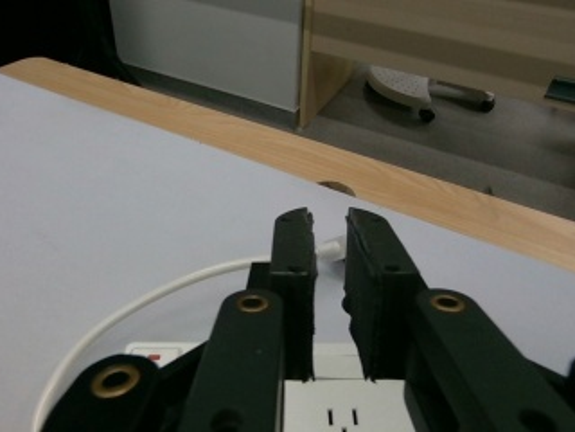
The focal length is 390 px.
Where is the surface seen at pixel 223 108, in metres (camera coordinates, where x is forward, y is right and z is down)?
(1.659, -0.269, -0.454)

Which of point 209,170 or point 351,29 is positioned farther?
point 351,29

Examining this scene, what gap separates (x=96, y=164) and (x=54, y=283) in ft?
0.478

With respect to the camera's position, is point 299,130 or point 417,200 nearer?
point 417,200

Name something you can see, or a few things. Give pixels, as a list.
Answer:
- cable (137, 306)

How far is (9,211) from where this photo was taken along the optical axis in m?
0.334

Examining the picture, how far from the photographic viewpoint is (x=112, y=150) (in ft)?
1.330

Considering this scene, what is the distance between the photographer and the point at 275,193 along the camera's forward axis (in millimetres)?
366

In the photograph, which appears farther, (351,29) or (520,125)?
(520,125)

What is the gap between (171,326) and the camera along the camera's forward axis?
0.260 metres

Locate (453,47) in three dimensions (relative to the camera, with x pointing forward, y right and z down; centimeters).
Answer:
(122.8, 53.0, -53.6)

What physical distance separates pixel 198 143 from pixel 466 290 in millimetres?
296

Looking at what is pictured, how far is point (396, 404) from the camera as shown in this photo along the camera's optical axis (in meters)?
0.203

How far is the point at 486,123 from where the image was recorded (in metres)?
1.793

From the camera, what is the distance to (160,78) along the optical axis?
5.923 feet

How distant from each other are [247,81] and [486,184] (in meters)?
1.030

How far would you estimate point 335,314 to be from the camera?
273mm

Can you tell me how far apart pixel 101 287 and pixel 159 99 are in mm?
331
